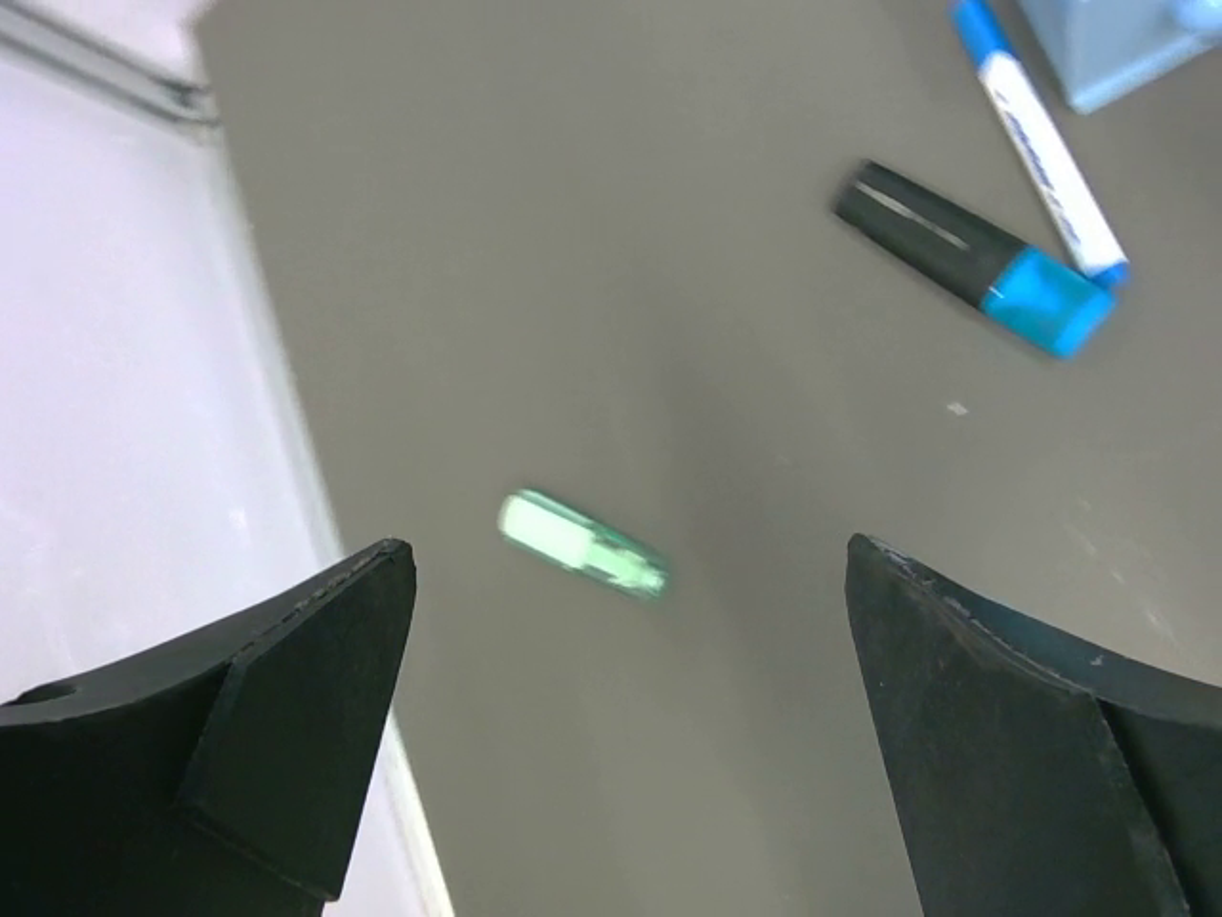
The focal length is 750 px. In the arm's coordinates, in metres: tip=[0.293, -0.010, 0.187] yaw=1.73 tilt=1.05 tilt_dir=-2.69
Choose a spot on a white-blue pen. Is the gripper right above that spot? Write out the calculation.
White-blue pen: at (1072, 205)
Spot straight below the gripper: (826, 548)
Offset right in the image ≈ 0.093 m
Offset up in the image ≈ 0.118 m
Image right, in the arm's axes = (cos(yaw), sin(yaw)) = (cos(1.73), sin(1.73)) = (-0.159, 0.987)
Image up, in the arm's axes = (-sin(yaw), cos(yaw)) = (-0.987, -0.159)
Move = offset right * image right + offset up * image up = 0.093 * (-0.159, 0.987) + 0.118 * (-0.987, -0.159) = (-0.131, 0.073) m
Goal = tip + move = (0.293, -0.010) + (-0.131, 0.073) = (0.162, 0.063) m
Distance to move = sqrt((-0.131)^2 + 0.073^2) = 0.150 m
Lined up (within 0.02 m)? 0.150 >= 0.02, so no
